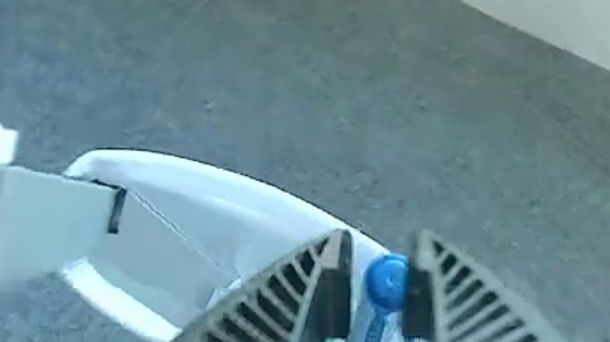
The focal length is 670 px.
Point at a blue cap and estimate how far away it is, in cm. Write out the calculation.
Position in the image: (386, 277)
Edge pixels: (386, 254), (386, 311)
Apparent span = 311 - 254 = 57 px
Real span ≈ 1.0 cm
Distance = focal length × real span / apparent span = 670 × 1.0 / 57 = 11.8 cm
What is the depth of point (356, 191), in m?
0.436
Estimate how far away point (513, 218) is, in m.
0.423
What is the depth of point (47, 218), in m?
0.148
